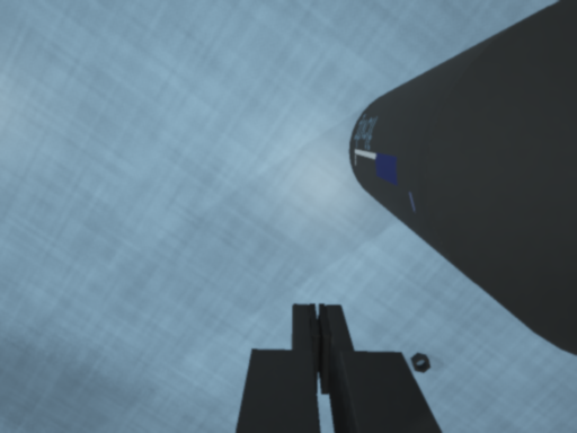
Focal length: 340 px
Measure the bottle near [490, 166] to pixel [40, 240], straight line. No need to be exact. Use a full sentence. The distance from the bottle near [490, 166] to pixel [40, 240] is 23 centimeters.
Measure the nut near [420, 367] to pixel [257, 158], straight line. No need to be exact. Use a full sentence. The distance from the nut near [420, 367] to pixel [257, 158] is 16 centimeters.
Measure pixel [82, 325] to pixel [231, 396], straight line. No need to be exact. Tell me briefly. The distance from pixel [82, 325] to pixel [231, 396] is 10 centimeters.
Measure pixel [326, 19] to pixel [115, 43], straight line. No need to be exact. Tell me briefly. The distance from pixel [326, 19] to pixel [115, 43] is 11 centimeters.
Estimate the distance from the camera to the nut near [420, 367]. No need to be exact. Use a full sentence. Measured from the camera, the nut near [420, 367] is 21 centimeters away.
